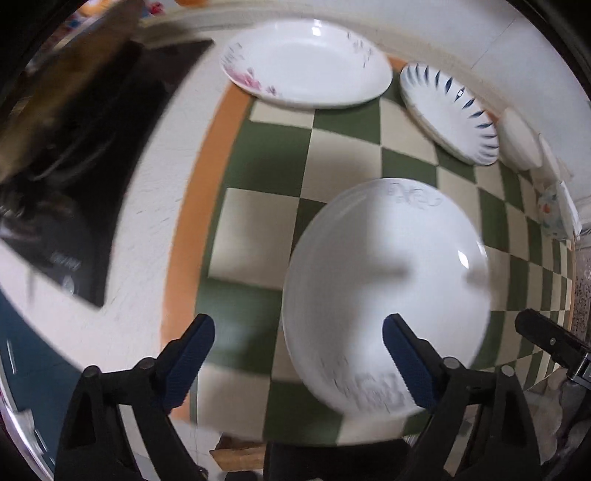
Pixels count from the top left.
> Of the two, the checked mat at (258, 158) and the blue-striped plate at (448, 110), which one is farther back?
The blue-striped plate.
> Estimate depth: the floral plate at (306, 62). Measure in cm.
18.2 centimeters.
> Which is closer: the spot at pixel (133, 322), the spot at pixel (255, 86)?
The spot at pixel (133, 322).
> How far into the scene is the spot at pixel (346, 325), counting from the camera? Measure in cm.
14.9 centimeters.
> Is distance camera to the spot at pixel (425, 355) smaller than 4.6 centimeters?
No.
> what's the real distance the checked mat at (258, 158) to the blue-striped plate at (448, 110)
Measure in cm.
23.8 centimeters.
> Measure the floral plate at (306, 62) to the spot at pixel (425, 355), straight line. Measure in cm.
27.1 centimeters.
